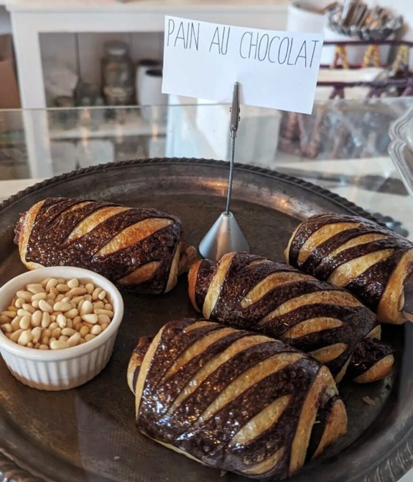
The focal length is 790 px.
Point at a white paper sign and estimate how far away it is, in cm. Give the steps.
Position in the image: (241, 63)
Edge pixels: (164, 53), (316, 75)
Apparent span = √((316 − 164)² + (75 − 53)²) = 154 px
Physical span ≈ 9.4 cm
Distance from the camera = focal length × physical span / apparent span = 790 × 9.4 / 154 = 48.2 cm
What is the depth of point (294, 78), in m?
0.479
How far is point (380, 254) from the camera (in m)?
0.476
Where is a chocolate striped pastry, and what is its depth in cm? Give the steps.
Position in the image: (291, 312)
Edge pixels: (191, 267), (392, 357)
Apparent span = √((392 − 191)² + (357 − 267)²) = 220 px
Physical span ≈ 12.4 cm
Distance from the camera = focal length × physical span / apparent span = 790 × 12.4 / 220 = 44.5 cm
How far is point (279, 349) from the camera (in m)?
0.409
